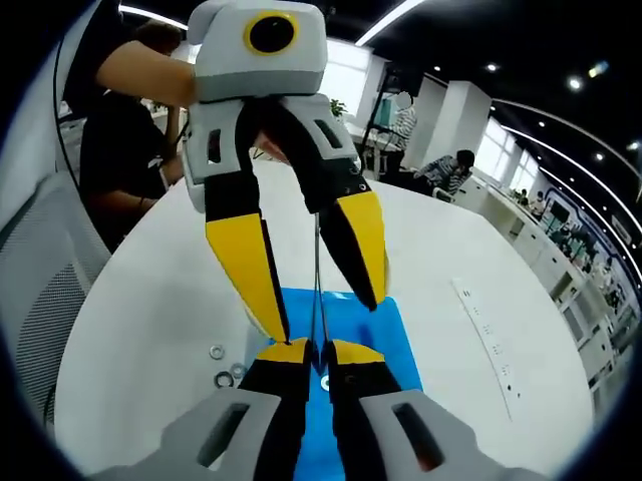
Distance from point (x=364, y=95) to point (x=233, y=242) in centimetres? roughly 450.4 cm
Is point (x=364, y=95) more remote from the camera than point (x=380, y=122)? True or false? true
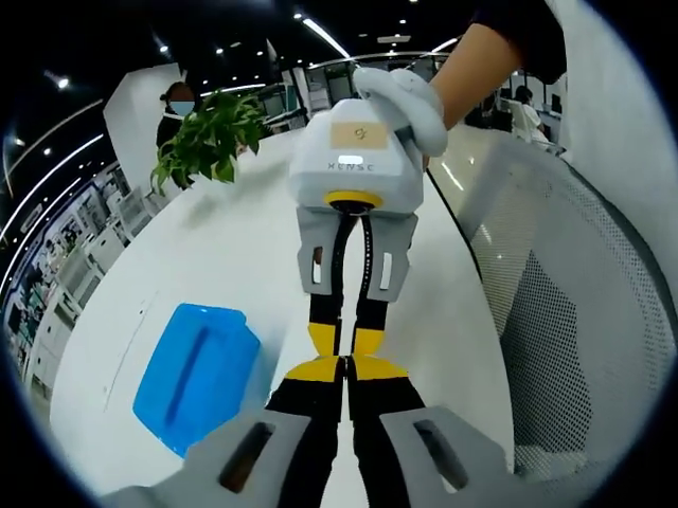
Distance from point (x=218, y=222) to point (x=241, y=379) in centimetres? roughly 44.9 cm
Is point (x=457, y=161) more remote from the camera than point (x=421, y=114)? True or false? true
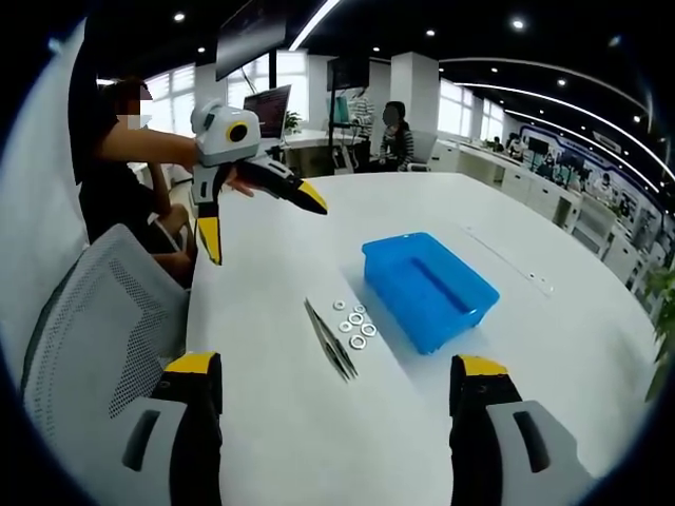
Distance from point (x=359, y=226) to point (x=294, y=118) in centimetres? roughly 304.6 cm
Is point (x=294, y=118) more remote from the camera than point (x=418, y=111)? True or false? false
